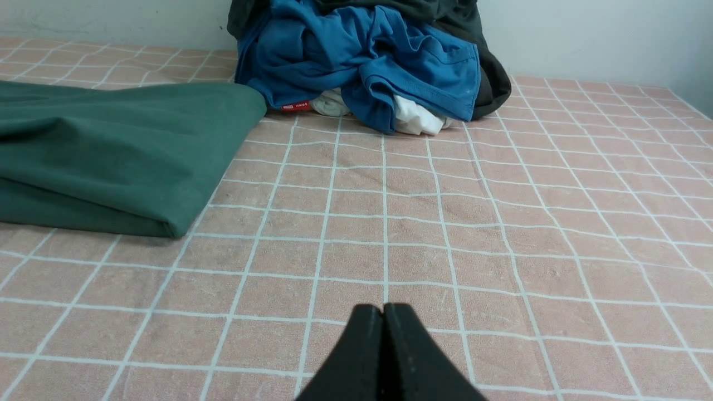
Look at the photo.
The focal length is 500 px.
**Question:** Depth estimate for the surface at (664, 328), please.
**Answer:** Depth: 33.0 centimetres.

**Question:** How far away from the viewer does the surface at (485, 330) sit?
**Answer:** About 31.7 centimetres from the camera.

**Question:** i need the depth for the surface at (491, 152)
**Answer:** That's 51.8 centimetres.

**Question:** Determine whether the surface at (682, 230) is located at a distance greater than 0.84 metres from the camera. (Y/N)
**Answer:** N.

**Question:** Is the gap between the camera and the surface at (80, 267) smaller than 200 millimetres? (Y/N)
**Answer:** N.

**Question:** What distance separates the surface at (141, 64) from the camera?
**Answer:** It's 64.7 centimetres away.

